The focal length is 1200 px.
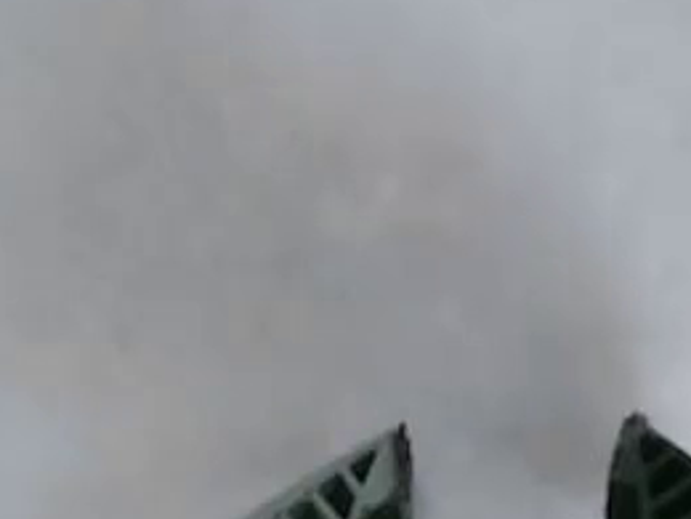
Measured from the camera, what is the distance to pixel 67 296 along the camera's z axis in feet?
0.476

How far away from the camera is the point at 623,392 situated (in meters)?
0.132

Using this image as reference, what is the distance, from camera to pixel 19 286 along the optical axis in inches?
5.76

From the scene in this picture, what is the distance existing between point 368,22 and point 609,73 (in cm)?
2.8

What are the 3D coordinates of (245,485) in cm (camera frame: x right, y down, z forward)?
(-1.1, 2.6, 14.1)

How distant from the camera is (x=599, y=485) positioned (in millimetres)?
131

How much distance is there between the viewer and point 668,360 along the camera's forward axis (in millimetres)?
130

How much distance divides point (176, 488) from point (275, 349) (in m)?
0.020

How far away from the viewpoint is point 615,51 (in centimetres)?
13.0

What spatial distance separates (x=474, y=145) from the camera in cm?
13.4

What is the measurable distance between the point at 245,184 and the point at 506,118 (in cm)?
3.1

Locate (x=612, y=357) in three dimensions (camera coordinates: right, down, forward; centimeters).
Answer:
(3.0, 1.1, 13.2)

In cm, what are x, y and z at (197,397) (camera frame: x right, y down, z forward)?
(-1.7, 1.6, 14.2)

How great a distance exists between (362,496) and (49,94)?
63 millimetres

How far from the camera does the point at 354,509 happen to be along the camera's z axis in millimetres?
110

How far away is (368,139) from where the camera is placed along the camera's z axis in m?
0.137

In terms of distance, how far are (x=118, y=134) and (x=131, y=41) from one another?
1.1 centimetres

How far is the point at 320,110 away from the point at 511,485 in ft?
0.157
